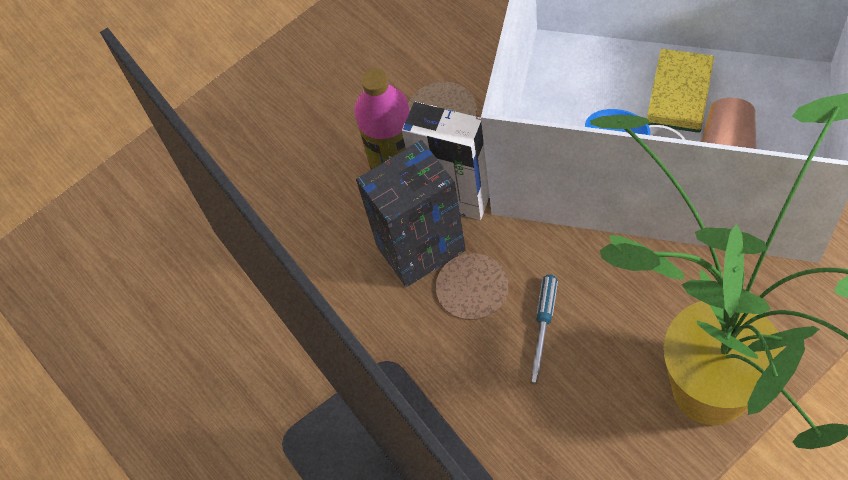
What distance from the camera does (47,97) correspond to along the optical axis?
2367 mm

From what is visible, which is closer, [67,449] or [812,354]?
[812,354]

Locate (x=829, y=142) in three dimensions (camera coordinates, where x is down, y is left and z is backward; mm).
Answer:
(-120, -497, -1380)

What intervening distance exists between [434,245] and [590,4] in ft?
1.312

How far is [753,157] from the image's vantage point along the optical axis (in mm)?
1182

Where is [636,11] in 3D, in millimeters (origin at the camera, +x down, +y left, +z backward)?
(-299, -278, -1470)

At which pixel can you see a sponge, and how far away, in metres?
(680, 90), 1.449 metres

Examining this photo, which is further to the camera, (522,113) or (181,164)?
(522,113)

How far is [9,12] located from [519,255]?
159.5 cm

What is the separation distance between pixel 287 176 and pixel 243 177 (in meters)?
0.059

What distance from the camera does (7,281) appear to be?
1.455m

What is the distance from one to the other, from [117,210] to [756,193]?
31.91 inches

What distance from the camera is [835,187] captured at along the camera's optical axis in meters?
1.198

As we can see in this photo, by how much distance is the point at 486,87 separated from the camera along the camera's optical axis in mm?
1517

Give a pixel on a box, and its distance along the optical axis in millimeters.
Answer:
(413, 212), 1257 millimeters

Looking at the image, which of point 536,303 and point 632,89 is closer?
point 536,303

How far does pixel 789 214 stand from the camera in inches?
49.84

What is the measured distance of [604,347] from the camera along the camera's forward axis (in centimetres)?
132.6

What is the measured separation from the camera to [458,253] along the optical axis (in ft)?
4.591
